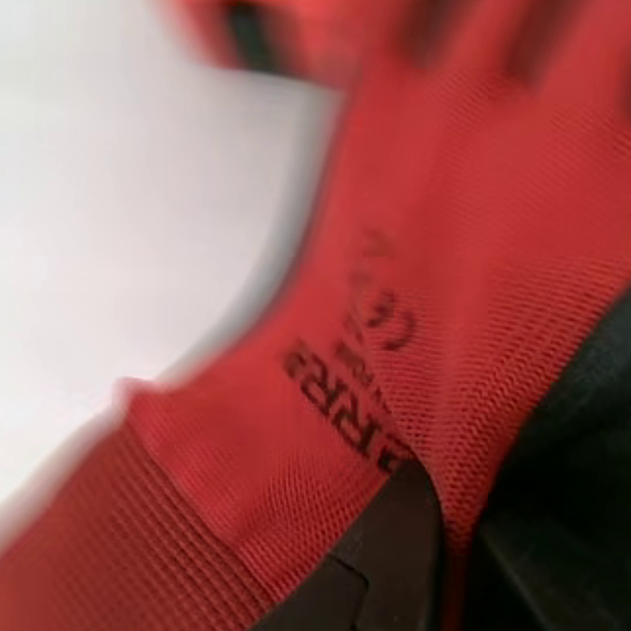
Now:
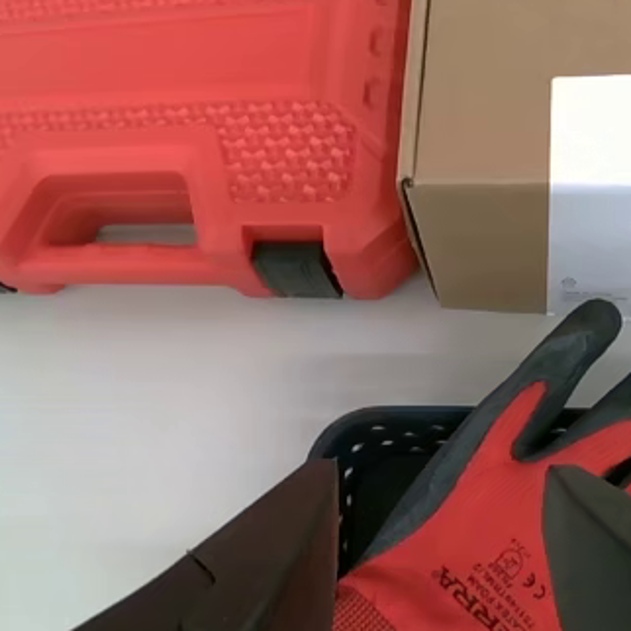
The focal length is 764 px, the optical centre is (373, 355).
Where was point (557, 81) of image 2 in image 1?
out of view
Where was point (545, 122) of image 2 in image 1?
out of view
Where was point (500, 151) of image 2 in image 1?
out of view
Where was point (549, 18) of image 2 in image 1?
out of view
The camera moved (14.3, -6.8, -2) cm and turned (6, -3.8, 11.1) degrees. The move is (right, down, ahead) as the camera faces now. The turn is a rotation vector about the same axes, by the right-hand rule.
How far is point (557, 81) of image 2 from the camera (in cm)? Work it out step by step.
In image 1: out of view, so can't triangulate
Depth by eye ≈ 25.4 cm
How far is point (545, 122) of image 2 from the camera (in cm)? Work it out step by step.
In image 1: out of view, so can't triangulate
Depth by eye ≈ 25.1 cm
